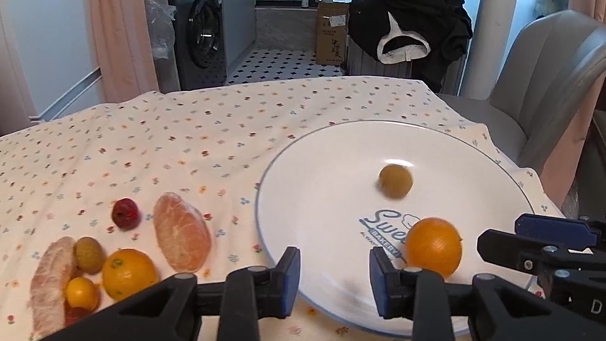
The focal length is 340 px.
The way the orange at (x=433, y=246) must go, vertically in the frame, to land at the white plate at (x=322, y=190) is up.
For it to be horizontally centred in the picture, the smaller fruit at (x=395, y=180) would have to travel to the left.
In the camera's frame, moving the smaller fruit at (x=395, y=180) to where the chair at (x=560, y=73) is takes 23.5 inches right, 11.8 inches up and 20.0 inches forward.
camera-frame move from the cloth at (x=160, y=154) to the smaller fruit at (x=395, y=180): 8.8 inches right, 1.0 inches down and 1.4 inches back
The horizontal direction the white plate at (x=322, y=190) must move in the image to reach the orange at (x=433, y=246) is right.
